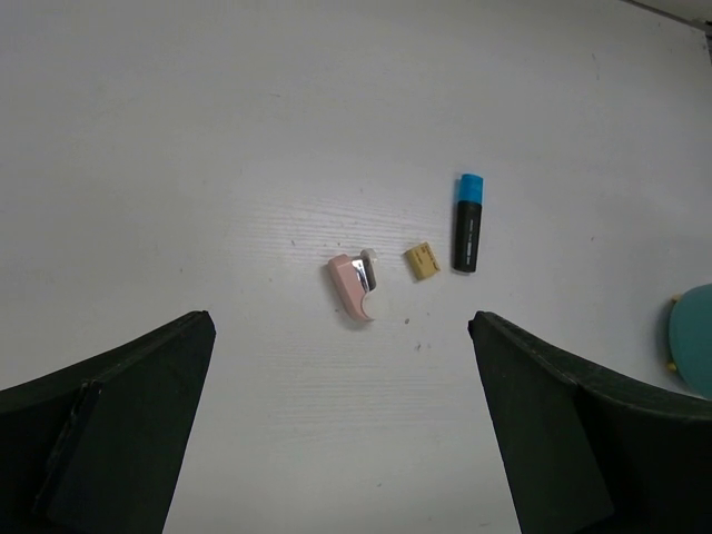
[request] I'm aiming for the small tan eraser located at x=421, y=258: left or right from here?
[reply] right
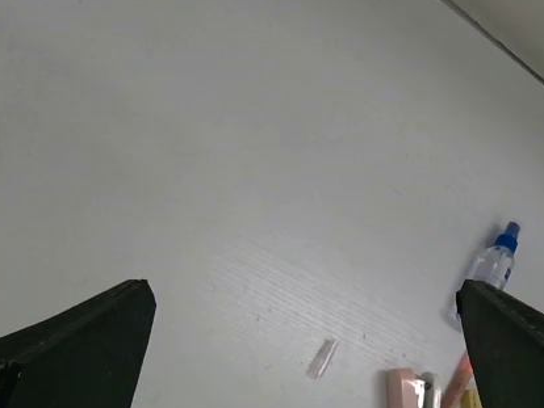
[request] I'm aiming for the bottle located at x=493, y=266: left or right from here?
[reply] right
